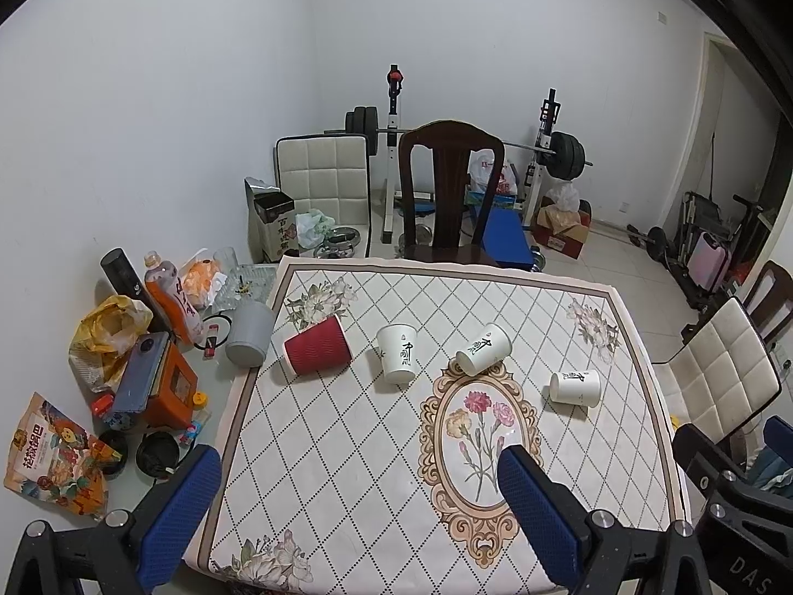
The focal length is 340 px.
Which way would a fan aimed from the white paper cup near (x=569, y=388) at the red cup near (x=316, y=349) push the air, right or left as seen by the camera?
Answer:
left
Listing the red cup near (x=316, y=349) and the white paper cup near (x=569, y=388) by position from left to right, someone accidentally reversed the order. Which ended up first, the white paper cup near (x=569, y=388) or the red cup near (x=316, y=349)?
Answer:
the white paper cup
